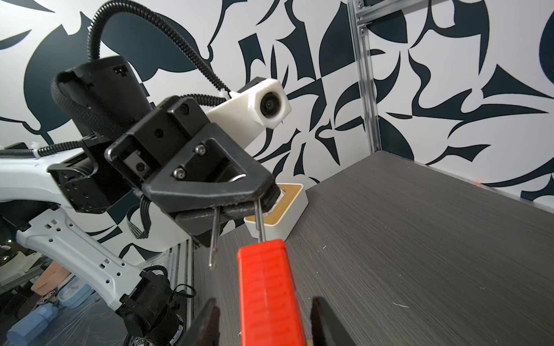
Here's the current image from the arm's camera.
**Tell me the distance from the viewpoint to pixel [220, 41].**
That's 61.3 centimetres.

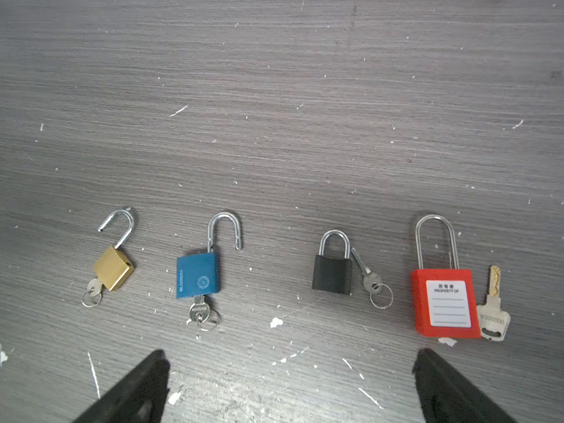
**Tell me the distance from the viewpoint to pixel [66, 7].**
That's 39.3 centimetres.

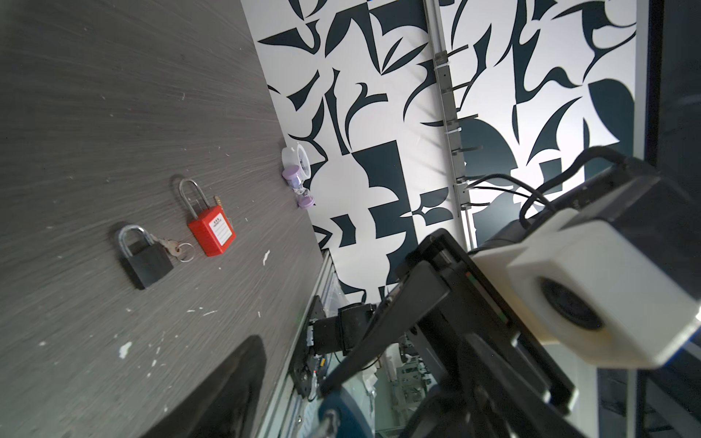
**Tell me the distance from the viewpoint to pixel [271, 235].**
That's 46.1 centimetres.

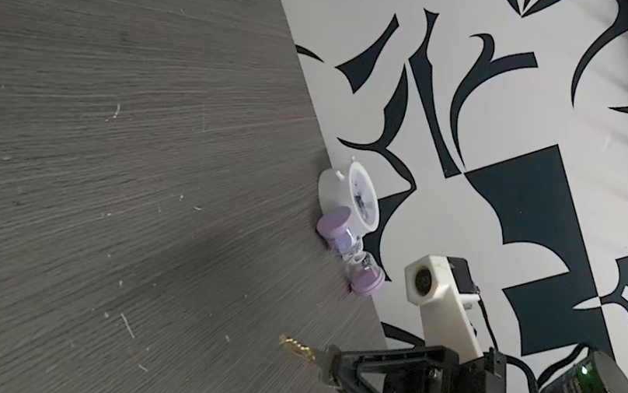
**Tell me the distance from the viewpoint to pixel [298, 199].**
That's 59.8 centimetres.

